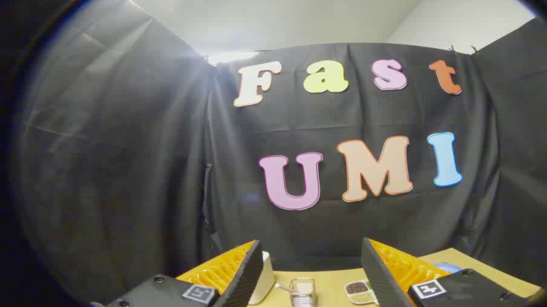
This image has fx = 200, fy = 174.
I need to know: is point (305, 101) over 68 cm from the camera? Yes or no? yes
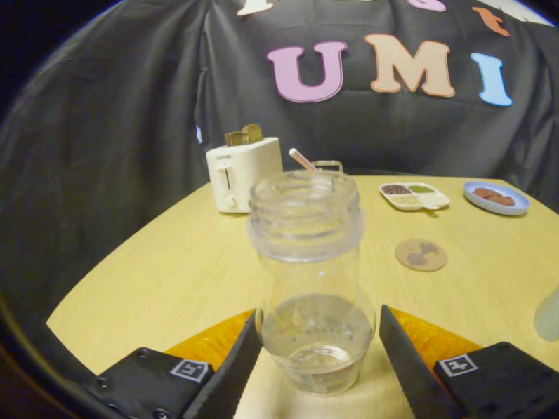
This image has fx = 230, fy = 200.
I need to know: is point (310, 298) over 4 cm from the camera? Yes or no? yes
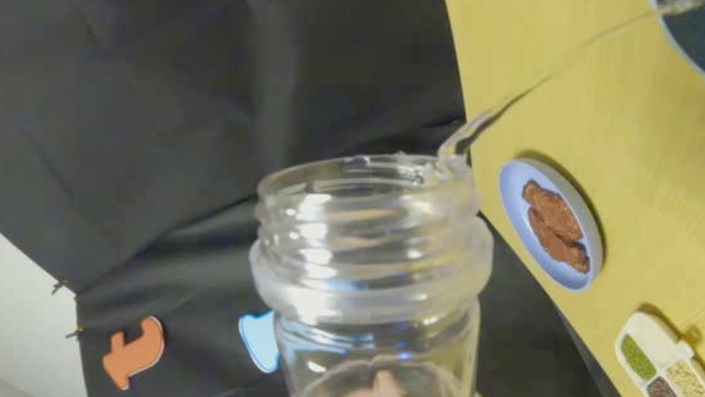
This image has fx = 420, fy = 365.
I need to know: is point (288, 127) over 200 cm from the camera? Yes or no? no
